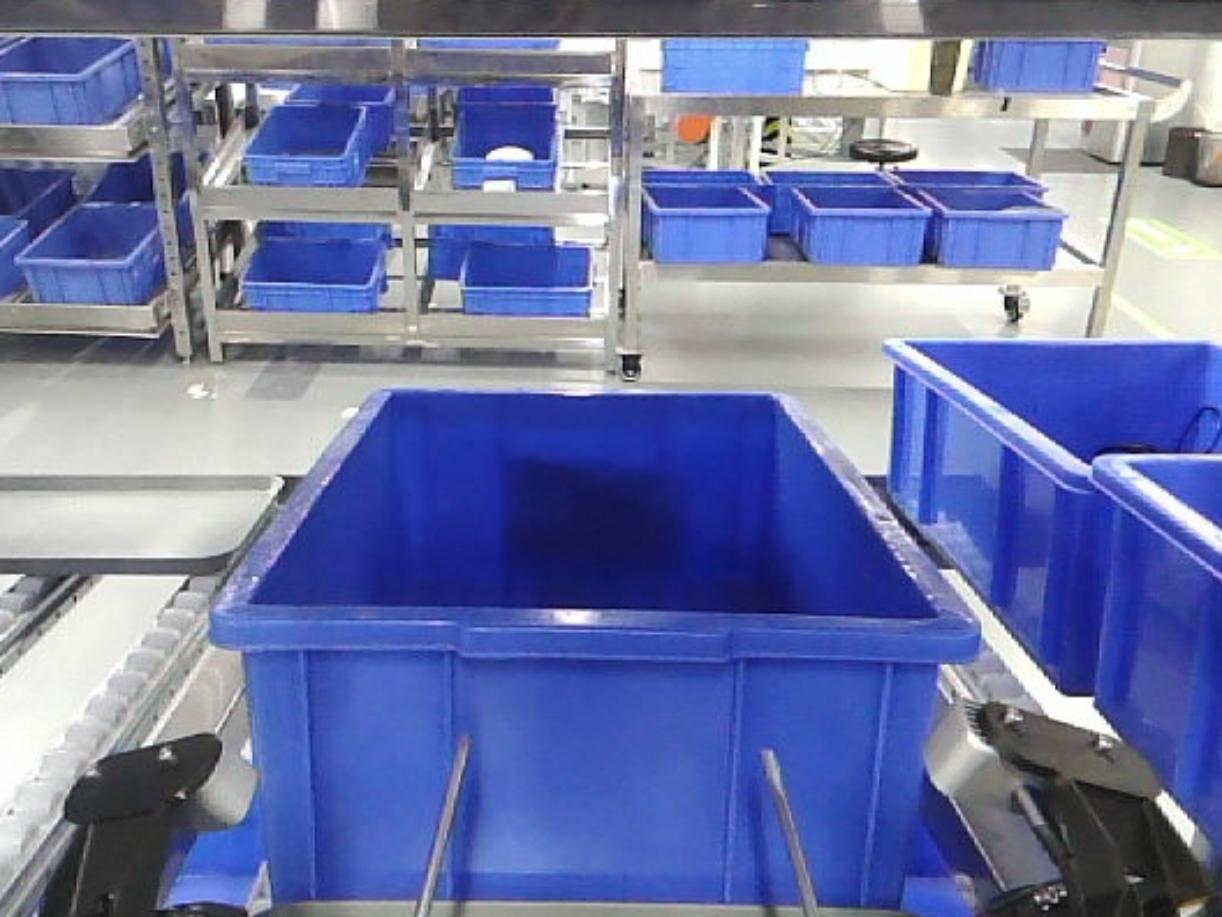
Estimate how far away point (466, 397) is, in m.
0.96
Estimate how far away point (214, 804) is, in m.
0.36
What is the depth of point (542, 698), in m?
0.54
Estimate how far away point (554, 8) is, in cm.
100.2
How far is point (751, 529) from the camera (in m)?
0.98
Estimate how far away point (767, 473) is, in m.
0.95
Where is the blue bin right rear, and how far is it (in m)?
(994, 464), 0.928 m
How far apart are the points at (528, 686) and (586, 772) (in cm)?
5.3
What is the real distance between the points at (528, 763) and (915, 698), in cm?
18.6
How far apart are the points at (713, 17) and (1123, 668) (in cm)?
63.5
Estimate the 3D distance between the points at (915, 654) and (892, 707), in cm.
3.5
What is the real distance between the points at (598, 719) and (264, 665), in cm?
15.9
